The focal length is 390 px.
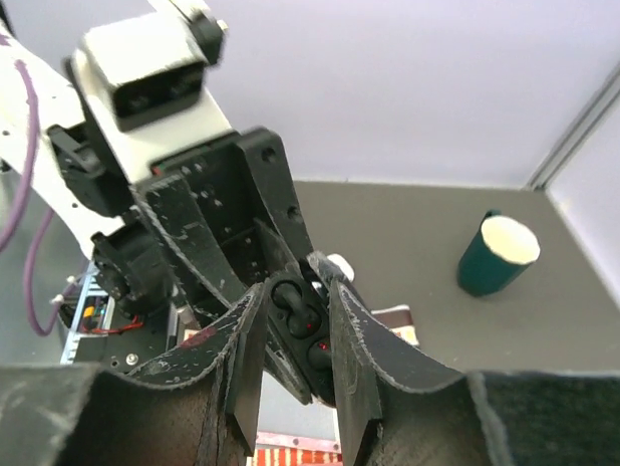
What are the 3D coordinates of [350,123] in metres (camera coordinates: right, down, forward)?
(0.073, -0.197, 0.708)

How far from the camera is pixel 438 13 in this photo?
577 millimetres

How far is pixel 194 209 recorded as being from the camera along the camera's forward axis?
18.1 cm

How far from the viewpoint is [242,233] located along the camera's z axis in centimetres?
21.8

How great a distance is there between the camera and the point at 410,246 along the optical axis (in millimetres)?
666

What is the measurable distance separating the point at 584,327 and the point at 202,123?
2.205 ft

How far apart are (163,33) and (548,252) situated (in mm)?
749

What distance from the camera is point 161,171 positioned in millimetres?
182

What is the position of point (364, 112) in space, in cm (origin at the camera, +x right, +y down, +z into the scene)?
(9.6, -21.1, 69.6)

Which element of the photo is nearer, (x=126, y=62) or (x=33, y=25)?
(x=126, y=62)

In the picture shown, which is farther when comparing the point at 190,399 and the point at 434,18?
the point at 434,18

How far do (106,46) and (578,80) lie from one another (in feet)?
2.602

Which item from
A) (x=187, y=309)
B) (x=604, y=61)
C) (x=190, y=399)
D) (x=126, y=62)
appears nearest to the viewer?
(x=190, y=399)

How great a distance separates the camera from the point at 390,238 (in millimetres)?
671

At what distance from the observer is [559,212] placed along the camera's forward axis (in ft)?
2.592

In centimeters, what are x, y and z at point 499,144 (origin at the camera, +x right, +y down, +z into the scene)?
(37.6, -17.7, 78.1)

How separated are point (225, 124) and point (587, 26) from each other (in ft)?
2.240

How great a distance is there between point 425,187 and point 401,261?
20.4cm

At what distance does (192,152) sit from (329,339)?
11.1 cm

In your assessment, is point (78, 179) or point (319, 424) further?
point (319, 424)

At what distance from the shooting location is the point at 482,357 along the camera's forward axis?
1.811 ft

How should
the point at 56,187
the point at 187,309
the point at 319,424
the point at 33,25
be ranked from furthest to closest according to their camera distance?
the point at 33,25 > the point at 319,424 > the point at 56,187 > the point at 187,309

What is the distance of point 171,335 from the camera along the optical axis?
0.501 meters
